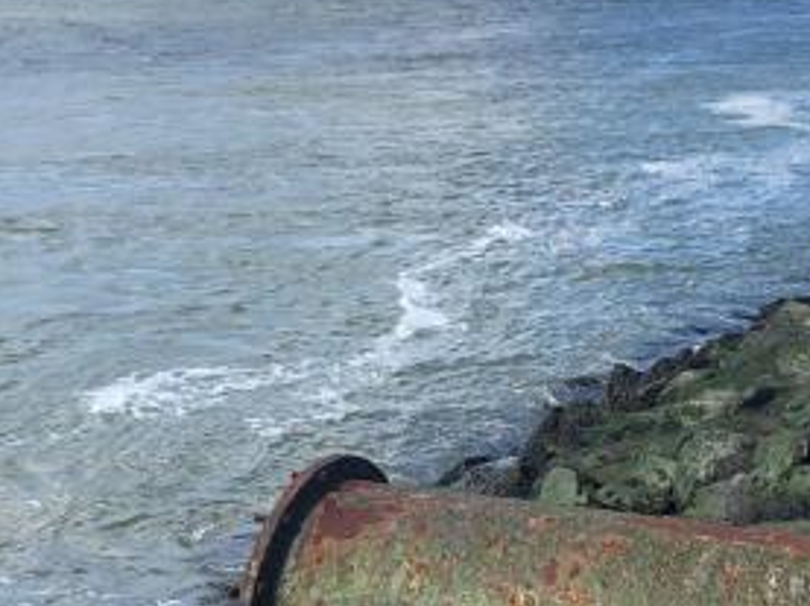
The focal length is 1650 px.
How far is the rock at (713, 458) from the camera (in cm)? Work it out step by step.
Opposite edges: (676, 468), (749, 439)
Real span ≈ 36.0 cm
Span in pixels = √((749 - 676)² + (468 - 439)²) = 79 px
Distance from the camera = focal length × real span / span in pixels = 1650 × 36.0 / 79 = 751.9 cm
